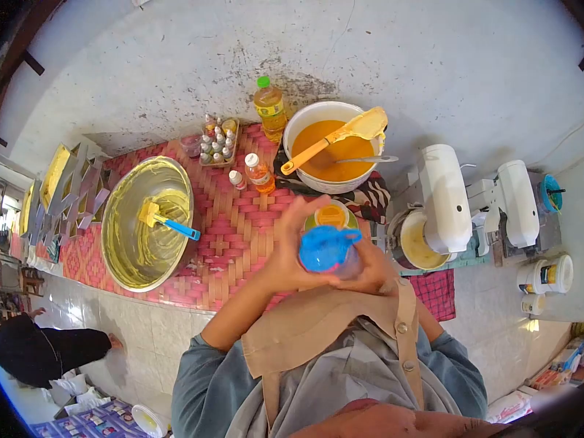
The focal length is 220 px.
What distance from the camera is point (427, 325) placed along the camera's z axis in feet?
1.04

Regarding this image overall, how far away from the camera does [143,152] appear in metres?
0.79

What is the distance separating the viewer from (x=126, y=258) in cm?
59.4

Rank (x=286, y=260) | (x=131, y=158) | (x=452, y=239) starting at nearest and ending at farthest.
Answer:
(x=286, y=260) → (x=452, y=239) → (x=131, y=158)

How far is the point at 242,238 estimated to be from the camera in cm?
62.6

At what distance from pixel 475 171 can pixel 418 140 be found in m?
0.40

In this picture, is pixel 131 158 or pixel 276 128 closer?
pixel 276 128

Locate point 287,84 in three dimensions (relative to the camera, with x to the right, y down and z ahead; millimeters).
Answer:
(-16, -372, 541)

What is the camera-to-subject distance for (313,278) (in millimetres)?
279

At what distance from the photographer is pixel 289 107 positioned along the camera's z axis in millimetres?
630

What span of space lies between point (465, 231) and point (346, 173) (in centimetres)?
45.9

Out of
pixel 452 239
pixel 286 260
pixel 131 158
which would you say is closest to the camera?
pixel 286 260

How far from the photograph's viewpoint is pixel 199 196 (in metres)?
0.66

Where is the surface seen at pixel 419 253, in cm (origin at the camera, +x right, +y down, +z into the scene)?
(60.7, 16.5, 93.5)

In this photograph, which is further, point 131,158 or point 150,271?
point 131,158

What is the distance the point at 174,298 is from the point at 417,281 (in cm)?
126.8

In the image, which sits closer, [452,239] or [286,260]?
[286,260]

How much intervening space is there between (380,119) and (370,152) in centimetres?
10.3

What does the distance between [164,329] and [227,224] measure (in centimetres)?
130.6

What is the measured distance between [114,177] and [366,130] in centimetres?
96.7

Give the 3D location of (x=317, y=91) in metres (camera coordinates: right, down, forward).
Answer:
(0.070, -0.368, 0.570)

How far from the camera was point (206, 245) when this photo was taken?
2.062ft

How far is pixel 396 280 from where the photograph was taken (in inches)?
10.57
